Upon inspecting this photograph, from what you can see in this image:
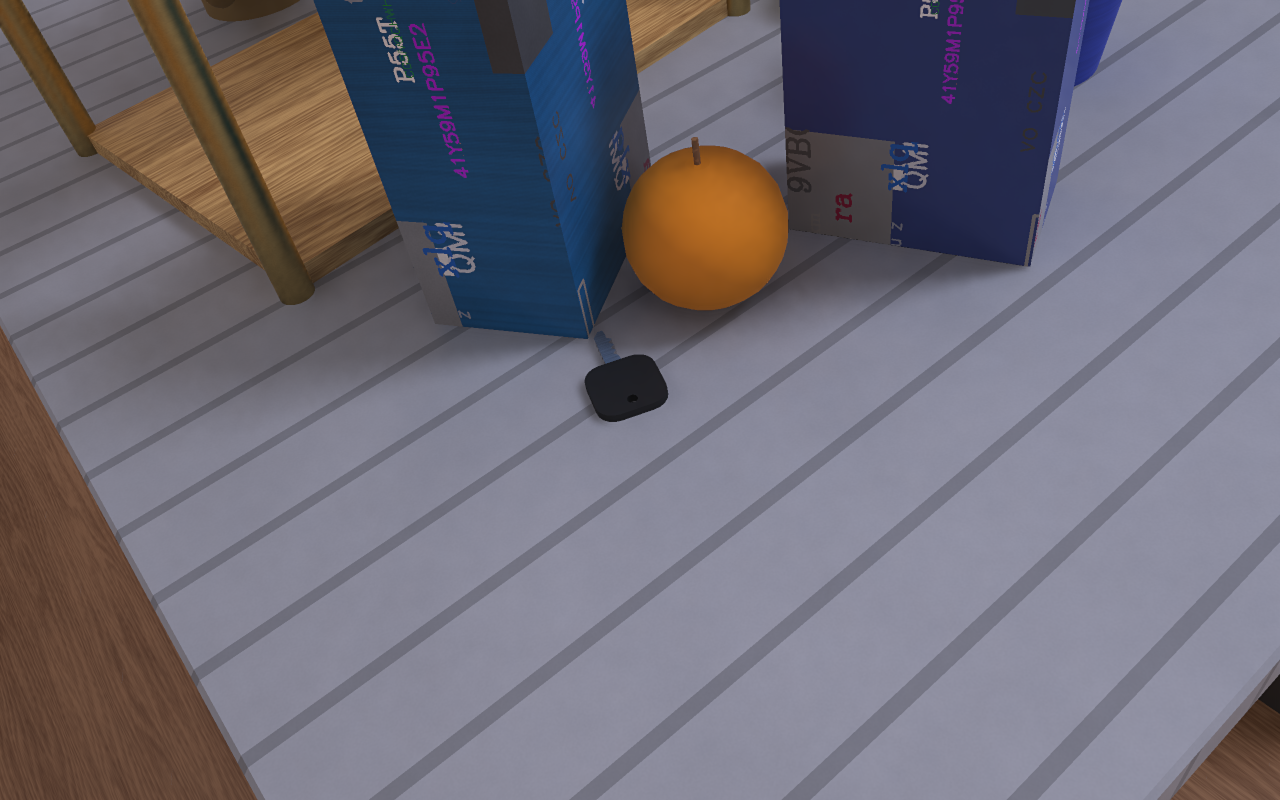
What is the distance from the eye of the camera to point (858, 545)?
0.315 metres

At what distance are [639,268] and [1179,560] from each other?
202mm

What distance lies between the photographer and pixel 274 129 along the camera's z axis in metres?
0.530

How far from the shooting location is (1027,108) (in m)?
0.348

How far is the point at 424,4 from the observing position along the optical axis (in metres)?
0.310

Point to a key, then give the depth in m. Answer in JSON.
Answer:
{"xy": [624, 383], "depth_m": 0.374}

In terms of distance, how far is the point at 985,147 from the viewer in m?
0.365

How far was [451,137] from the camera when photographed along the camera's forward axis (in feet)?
1.130

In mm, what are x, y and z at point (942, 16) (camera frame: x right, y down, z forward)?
(100, -127, 338)

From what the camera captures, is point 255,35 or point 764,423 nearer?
point 764,423

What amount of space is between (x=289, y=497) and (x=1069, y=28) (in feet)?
0.998

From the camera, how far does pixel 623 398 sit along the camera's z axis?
1.210ft

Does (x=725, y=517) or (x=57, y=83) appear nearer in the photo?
(x=725, y=517)

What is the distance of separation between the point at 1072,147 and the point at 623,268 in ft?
0.664

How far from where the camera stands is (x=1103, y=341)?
0.360 m

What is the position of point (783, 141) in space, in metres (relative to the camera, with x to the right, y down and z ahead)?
(0.067, -0.121, 0.477)

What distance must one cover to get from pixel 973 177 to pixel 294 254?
10.78 inches

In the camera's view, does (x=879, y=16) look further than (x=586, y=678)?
Yes
